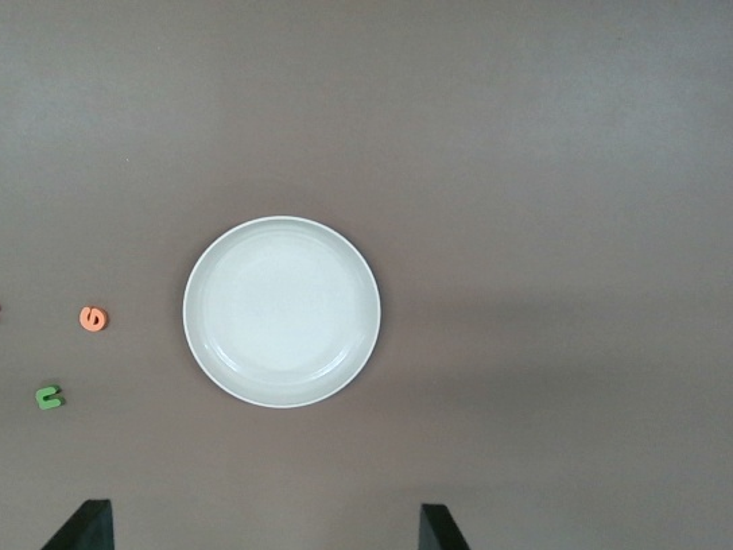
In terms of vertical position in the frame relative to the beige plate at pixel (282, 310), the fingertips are further down.
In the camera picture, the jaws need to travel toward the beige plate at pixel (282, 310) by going up.
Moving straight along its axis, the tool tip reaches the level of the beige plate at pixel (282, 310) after 38.7 cm.
